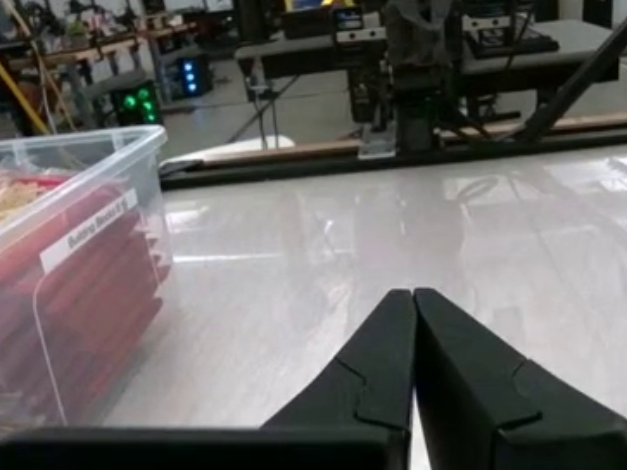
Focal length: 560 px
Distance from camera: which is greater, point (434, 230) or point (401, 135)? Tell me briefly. point (401, 135)
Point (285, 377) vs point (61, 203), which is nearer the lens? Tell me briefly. Point (61, 203) is nearer the lens.
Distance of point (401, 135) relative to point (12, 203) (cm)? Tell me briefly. Just about 50 cm.
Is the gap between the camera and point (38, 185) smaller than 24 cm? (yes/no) no
